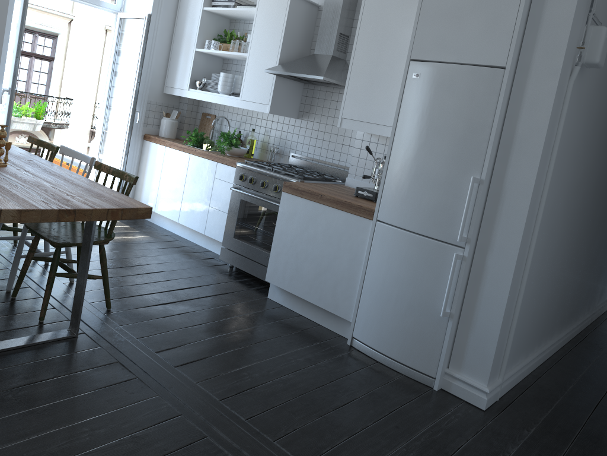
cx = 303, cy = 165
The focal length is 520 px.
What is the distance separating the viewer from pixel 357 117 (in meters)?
3.74

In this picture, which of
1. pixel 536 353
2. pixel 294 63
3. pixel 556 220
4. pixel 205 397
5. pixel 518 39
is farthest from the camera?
pixel 294 63

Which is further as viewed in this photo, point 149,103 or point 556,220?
point 149,103

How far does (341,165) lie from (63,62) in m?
10.8

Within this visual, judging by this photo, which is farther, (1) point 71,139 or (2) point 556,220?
(1) point 71,139

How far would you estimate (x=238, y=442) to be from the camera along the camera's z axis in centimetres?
212

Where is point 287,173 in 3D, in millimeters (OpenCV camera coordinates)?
(-133, 65, 4274)

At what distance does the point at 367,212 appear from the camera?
10.7ft

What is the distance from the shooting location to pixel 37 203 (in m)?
2.43

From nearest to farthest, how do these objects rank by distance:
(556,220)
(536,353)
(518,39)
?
1. (518,39)
2. (556,220)
3. (536,353)

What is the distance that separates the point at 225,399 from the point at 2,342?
1.11 m

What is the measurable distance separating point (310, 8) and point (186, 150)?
5.74ft

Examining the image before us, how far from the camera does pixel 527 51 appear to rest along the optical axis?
2.77 meters

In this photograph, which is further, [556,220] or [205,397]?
[556,220]

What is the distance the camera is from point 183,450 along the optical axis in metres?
2.01

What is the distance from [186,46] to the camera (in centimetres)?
529

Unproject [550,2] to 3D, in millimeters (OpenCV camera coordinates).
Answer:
(1285, -845, 2711)

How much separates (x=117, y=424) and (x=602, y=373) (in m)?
3.27

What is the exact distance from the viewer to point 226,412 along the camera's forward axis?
2.31m

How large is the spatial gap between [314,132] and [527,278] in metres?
2.30

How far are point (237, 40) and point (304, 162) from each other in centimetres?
130

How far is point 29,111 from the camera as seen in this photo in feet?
19.9

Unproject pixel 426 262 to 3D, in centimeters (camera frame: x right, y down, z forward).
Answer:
(70, 55, 297)
